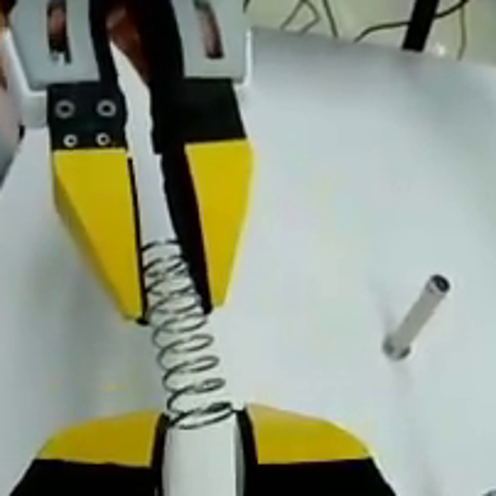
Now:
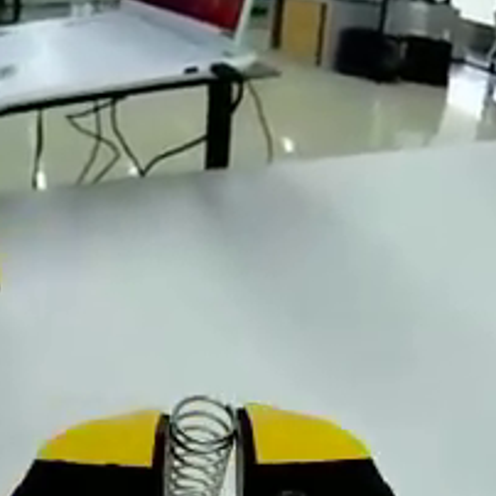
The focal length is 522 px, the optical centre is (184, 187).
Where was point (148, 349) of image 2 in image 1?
[364, 181]
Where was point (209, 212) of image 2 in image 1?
[412, 89]
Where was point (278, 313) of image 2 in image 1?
[465, 183]
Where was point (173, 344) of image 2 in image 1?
[384, 182]
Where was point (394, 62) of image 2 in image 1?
out of view
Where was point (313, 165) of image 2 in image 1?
out of view
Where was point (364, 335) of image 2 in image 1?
out of view
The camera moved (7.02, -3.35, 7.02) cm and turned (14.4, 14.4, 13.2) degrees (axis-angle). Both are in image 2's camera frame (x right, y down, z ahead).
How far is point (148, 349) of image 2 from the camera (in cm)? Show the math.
In image 1: (364, 181)
Lens distortion: too large to triangulate
Depth by eye ≈ 33.1 cm
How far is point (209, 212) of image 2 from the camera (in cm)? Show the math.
In image 1: (412, 89)
Lens distortion: too large to triangulate
Depth by eye ≈ 52.1 cm
